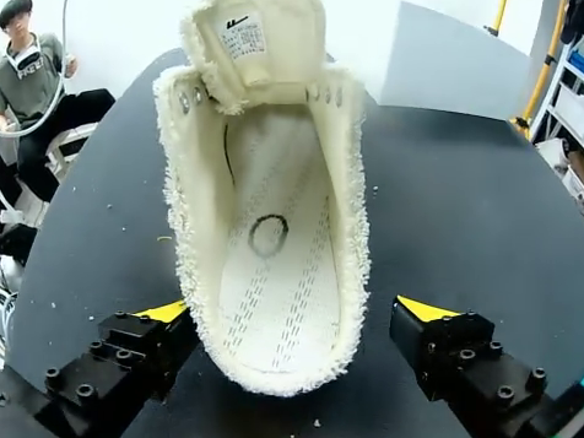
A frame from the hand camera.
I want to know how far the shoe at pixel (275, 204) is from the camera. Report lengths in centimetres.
17.0 cm.
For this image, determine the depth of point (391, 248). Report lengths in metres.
0.164 m.
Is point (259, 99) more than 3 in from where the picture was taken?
Yes.
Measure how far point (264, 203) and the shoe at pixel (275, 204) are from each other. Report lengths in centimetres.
0.7 cm.
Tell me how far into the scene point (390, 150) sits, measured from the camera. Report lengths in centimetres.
23.3 cm.
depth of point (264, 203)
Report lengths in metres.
0.170 m.
